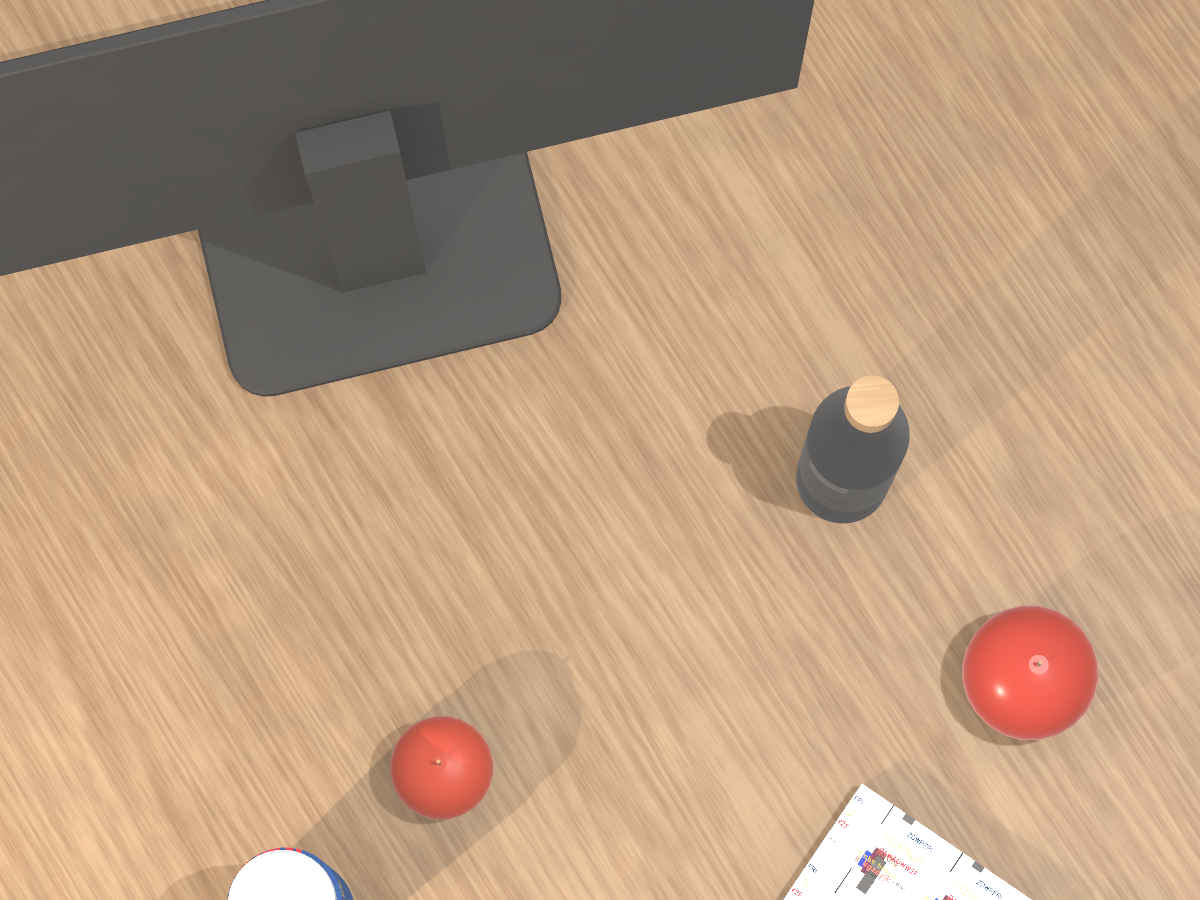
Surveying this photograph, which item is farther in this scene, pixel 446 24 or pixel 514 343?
pixel 514 343

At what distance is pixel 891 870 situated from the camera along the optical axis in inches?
77.38

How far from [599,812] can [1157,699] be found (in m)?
0.36

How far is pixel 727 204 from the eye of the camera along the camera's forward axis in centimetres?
207.0

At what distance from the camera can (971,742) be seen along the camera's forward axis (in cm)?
200.0

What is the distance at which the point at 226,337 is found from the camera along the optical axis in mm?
2042

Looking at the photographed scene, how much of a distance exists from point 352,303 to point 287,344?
5.0cm

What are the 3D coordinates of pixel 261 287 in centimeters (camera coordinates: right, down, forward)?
(-21.9, -10.5, 204.9)

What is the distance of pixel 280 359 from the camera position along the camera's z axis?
2039mm

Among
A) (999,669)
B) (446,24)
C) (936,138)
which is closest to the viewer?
(446,24)

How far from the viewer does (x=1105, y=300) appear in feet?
6.75

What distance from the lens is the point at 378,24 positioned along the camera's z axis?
1.65m

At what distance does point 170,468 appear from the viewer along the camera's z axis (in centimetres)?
203.5

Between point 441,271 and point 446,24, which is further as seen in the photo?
point 441,271

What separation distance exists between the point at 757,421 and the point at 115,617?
429mm

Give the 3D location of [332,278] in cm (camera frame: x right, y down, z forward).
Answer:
(-17.3, -11.1, 205.0)

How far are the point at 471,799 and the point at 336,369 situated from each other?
11.62 inches
